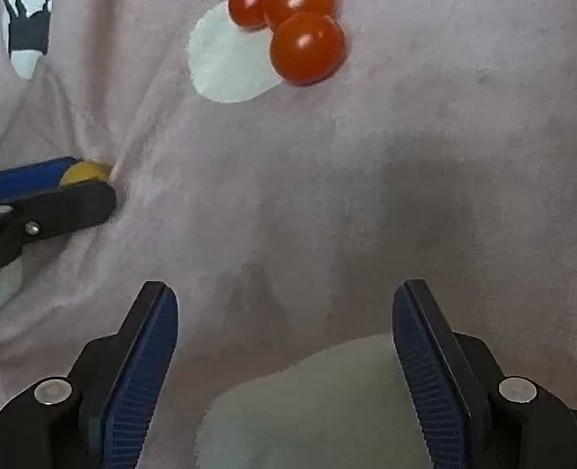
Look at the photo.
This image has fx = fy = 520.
[request] The spot at (474, 263) vs the spot at (452, 416): how much deeper into the scene is the first?
1) 3.7 centimeters
2) 6.0 centimeters
[reply] 2)
[request] How far back from the lens is the spot at (362, 259)?
1) 15.8 centimeters
2) 27.7 centimeters
[reply] 1)
[request] Please tell me the depth of the spot at (314, 129) as seen from the camera.
1) 33.1 centimeters
2) 18.9 centimeters
3) 58.0 centimeters
[reply] 2)
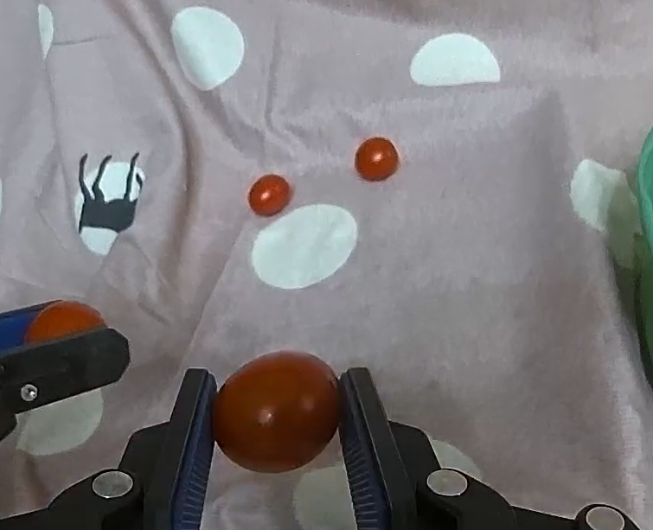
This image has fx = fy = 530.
[request] How far back from the lens is the spot at (239, 52)?
1) 9.1 centimeters
2) 18.7 centimeters
3) 38.5 centimeters
4) 79.1 centimeters
[reply] 3)
[request] Please tell me the depth of the spot at (428, 243) as seen from the camera.
1) 48.3 centimeters
2) 29.9 centimeters
[reply] 2)
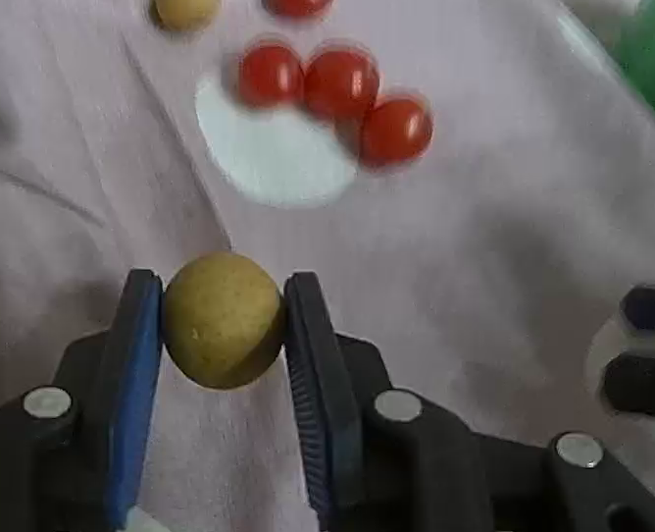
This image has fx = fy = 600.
[request] How far back from the lens is the spot at (383, 28)?
1) 15.3 centimeters
2) 27.3 centimeters
[reply] 2)
[request] Please tell me the depth of the tan round fruit seen at (226, 319) as seen from the camera.
1) 16.2 centimeters
2) 23.8 centimeters
3) 7.5 centimeters
4) 11.0 centimeters
[reply] 4)
